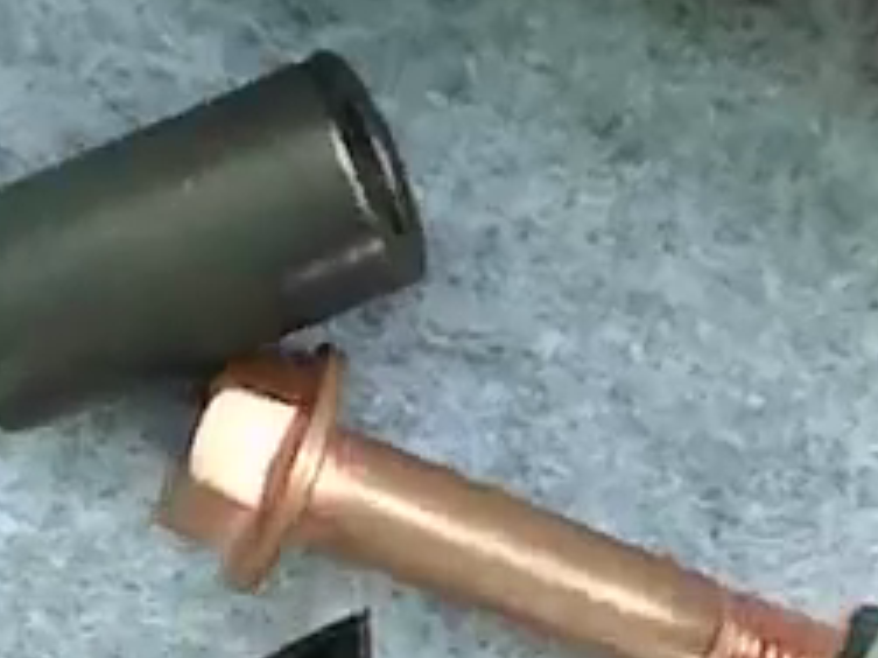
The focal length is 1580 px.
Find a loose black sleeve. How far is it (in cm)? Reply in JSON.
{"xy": [173, 239], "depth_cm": 11.3}
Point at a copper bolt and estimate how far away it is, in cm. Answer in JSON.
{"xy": [498, 568], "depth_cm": 12.7}
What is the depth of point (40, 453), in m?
0.131
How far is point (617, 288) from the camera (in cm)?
12.0
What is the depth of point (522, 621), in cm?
13.0
